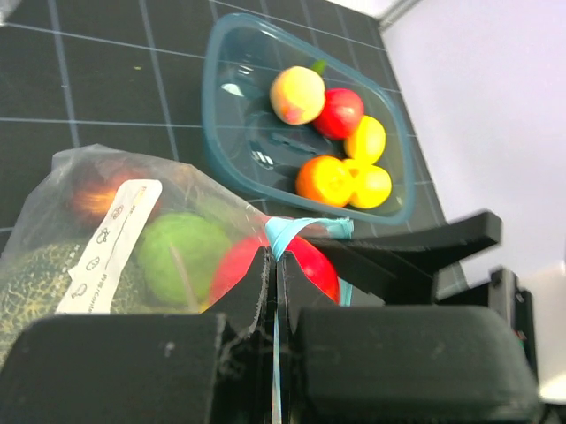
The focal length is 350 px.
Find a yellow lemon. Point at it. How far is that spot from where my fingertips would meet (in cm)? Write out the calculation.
Where the fingertips would meet: at (276, 256), depth: about 14.9 cm
Yellow lemon: at (364, 146), depth: about 56.5 cm
Forward = object depth - fingertip depth = 56.5 - 14.9 = 41.6 cm
Right of the fingertips: about 13.5 cm
Down from the fingertips: about -12.9 cm
Distance = sqrt(forward^2 + right^2 + down^2) = sqrt(41.6^2 + 13.5^2 + (-12.9)^2) = 45.6 cm
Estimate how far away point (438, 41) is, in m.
0.761
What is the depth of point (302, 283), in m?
0.102
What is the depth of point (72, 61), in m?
0.379
